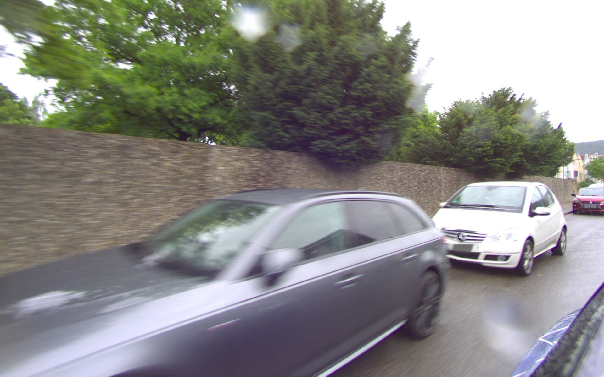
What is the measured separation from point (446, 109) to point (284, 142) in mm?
11414

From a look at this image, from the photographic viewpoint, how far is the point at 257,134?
787cm

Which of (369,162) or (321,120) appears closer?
(321,120)

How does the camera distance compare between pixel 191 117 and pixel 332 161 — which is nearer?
pixel 332 161

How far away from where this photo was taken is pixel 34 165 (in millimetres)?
4391

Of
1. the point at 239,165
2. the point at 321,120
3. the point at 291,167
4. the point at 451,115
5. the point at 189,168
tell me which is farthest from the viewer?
the point at 451,115

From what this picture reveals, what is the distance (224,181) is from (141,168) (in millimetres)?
1552

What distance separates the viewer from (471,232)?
5510 millimetres

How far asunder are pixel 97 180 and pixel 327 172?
518cm

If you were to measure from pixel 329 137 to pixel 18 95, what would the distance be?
52.8 m

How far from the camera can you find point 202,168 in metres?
6.02

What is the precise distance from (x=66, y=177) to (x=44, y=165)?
303 mm

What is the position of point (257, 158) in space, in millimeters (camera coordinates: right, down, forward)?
(-891, -570, 6903)

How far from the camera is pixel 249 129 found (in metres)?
7.90

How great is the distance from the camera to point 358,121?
7.32m

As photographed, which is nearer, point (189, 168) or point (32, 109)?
point (189, 168)

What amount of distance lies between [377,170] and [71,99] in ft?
44.2

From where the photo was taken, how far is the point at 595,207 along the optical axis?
56.1 ft

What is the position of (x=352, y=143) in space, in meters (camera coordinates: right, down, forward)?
(1.29, -0.95, 7.41)

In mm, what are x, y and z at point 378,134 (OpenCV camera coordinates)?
(1923, -1147, 7441)

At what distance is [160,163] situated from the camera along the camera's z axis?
217 inches

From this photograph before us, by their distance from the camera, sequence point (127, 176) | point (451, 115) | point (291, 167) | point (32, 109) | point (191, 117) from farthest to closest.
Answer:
point (32, 109)
point (451, 115)
point (191, 117)
point (291, 167)
point (127, 176)

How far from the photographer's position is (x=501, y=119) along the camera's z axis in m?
14.3
